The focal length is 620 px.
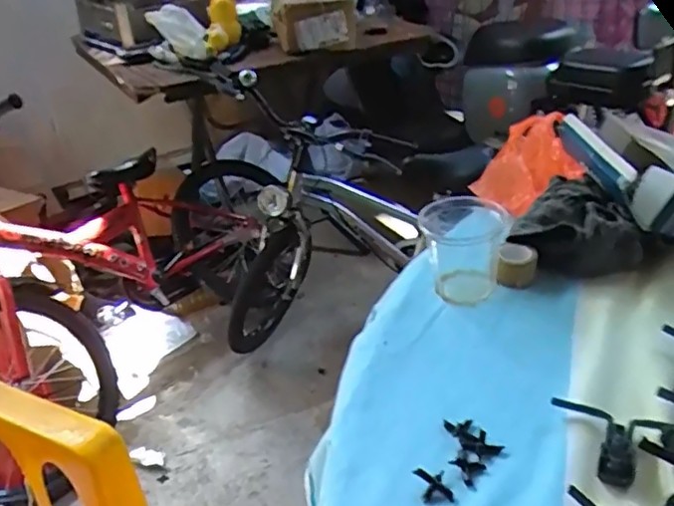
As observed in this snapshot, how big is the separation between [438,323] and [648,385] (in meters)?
0.162

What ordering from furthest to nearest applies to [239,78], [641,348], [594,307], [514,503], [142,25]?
[142,25] > [239,78] > [594,307] > [641,348] > [514,503]

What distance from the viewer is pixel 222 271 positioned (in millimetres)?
2072

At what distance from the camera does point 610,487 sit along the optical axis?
36.3 cm

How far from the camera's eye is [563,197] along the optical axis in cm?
57.2

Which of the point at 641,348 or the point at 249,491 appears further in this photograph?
the point at 249,491

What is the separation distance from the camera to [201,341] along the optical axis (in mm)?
1956

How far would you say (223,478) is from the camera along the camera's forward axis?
1441 mm

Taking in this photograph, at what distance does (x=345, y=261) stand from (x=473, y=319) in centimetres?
172.9

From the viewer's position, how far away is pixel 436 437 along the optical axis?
0.406m

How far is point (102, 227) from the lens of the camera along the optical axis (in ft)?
5.945

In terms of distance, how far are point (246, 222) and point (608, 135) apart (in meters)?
1.569

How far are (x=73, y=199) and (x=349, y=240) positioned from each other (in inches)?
50.02

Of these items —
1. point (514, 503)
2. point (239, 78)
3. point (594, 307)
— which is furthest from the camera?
point (239, 78)

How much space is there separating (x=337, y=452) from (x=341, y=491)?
0.032 m

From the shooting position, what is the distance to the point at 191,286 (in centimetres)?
188.7

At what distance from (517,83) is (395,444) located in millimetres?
1950

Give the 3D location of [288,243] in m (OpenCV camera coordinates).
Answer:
(-0.132, -0.026, 1.672)

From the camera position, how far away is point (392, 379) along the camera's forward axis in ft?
1.507

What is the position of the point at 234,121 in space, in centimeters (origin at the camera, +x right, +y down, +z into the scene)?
(-38.6, -49.7, 232.0)

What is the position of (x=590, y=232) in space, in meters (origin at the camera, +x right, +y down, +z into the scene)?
(0.217, -0.017, 0.527)

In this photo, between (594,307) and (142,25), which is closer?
(594,307)
